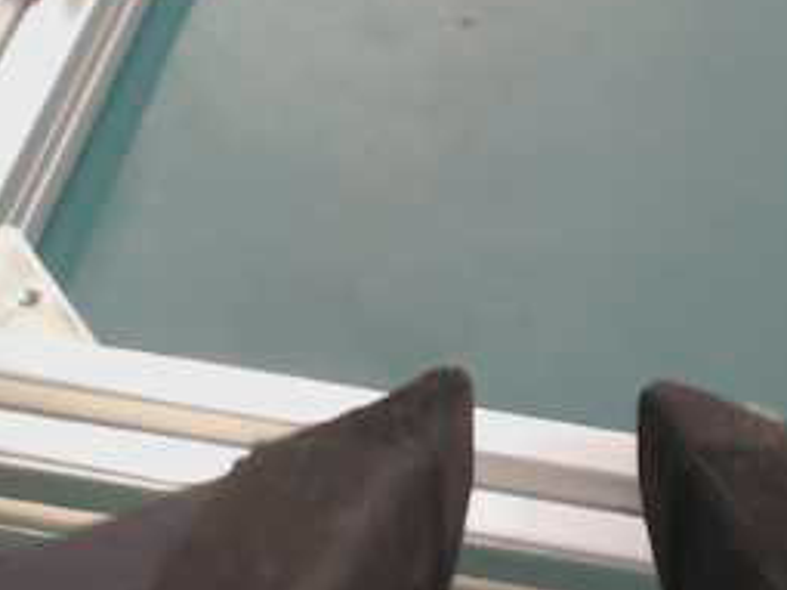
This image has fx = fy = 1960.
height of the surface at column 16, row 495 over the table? It's 1.8 cm up.
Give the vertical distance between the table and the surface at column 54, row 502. It's 1.7 cm up.
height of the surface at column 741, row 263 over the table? It's 0.0 cm up.
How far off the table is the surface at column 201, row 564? It's 22.8 cm up.
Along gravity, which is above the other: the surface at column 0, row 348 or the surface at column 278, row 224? It's the surface at column 0, row 348.
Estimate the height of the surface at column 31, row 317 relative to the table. It's 2.2 cm up.
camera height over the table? The camera is at 29.7 cm.
